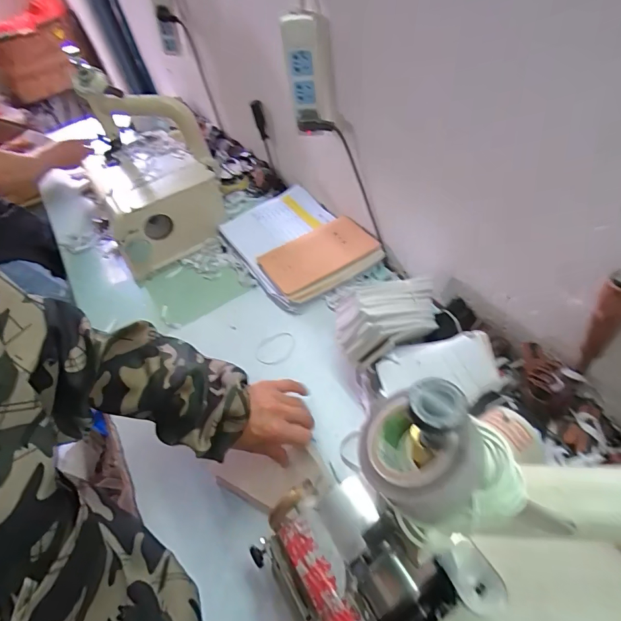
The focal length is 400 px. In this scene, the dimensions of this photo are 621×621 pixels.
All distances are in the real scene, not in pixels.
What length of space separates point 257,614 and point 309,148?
2.698ft

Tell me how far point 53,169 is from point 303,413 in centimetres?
103.7

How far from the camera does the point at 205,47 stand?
1.00 m

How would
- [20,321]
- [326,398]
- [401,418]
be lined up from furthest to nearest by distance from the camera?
[326,398] > [20,321] > [401,418]

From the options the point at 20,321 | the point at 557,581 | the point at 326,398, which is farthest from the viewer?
the point at 326,398

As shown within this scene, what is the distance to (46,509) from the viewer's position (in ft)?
0.96

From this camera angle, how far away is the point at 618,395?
0.46m

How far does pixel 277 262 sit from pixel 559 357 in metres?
0.47

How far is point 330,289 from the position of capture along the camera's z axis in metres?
0.71

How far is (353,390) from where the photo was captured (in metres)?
0.58

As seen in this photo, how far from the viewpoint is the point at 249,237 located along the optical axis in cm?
85.9

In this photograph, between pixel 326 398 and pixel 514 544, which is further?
pixel 326 398

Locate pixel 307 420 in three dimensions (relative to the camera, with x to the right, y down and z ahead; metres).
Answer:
(-0.004, 0.137, 0.493)

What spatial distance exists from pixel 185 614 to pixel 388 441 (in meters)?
0.29

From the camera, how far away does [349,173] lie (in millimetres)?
867

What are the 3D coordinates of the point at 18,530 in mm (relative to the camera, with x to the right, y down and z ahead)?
(-198, 149, 273)

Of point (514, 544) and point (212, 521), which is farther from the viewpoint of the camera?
point (212, 521)

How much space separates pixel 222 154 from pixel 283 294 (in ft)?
2.03

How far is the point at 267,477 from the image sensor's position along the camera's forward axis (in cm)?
50.0

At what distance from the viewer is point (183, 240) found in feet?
2.77

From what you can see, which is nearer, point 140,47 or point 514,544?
point 514,544

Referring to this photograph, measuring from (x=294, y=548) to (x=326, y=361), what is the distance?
31.3 cm

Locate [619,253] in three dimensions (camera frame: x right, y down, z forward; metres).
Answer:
(0.302, -0.056, 0.382)
